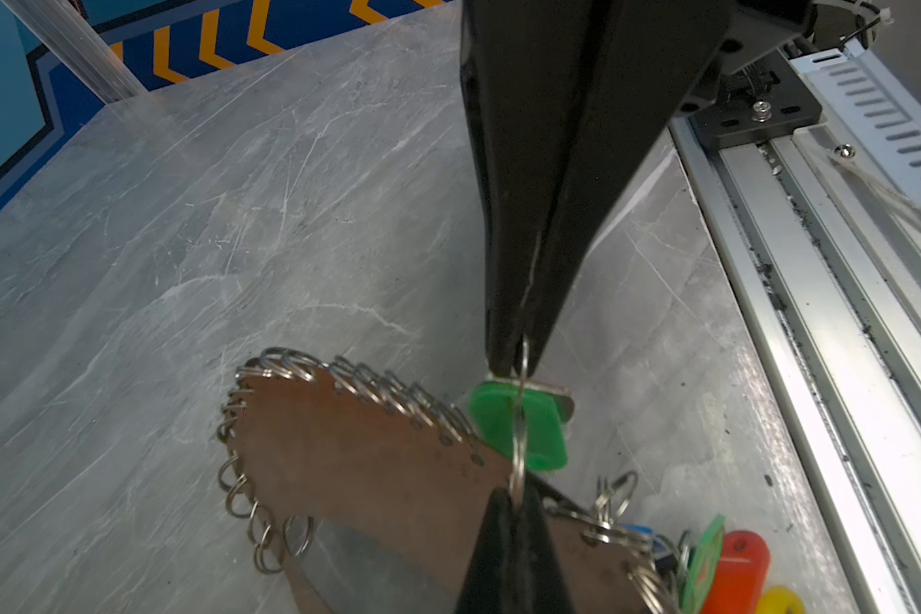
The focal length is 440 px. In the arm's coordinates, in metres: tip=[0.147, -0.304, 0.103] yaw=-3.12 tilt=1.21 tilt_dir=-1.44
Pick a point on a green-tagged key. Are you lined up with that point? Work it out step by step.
Green-tagged key: pixel (550, 409)
Spot straight below the gripper: (575, 583)
Gap right in the image ≈ 0.010 m (measured in the arm's xy plane; from this camera angle, the point appears left of the landing spot)
Gap up in the image ≈ 0.018 m
Image right, in the arm's axes = (cos(yaw), sin(yaw)) = (cos(-3.12), sin(-3.12)) = (-1.000, -0.022)
Image up, in the arm's axes = (-sin(yaw), cos(yaw)) = (0.022, -1.000)
Move = gap right × image right + gap up × image up = 0.010 × (-1.000, -0.022) + 0.018 × (0.022, -1.000) = (-0.010, -0.018) m
Goal = tip + move = (0.147, -0.304) + (-0.010, -0.018) = (0.137, -0.322) m
Length of the move = √((-0.010)² + (-0.018)²) = 0.021 m
Lined up (within 0.02 m)? 0.021 ≥ 0.02, so no
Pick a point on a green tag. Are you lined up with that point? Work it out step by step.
Green tag: pixel (702, 567)
Spot straight below the gripper: (575, 583)
Gap right in the image ≈ 0.044 m
Gap up in the image ≈ 0.000 m
Image right, in the arm's axes = (cos(yaw), sin(yaw)) = (cos(-3.12), sin(-3.12)) = (-1.000, -0.022)
Image up, in the arm's axes = (-sin(yaw), cos(yaw)) = (0.022, -1.000)
Move = gap right × image right + gap up × image up = 0.044 × (-1.000, -0.022) + 0.000 × (0.022, -1.000) = (-0.044, -0.001) m
Goal = tip + move = (0.147, -0.304) + (-0.044, -0.001) = (0.103, -0.305) m
Length of the move = √((-0.044)² + (-0.001)²) = 0.044 m
Lined up (within 0.02 m)? 0.044 ≥ 0.02, so no
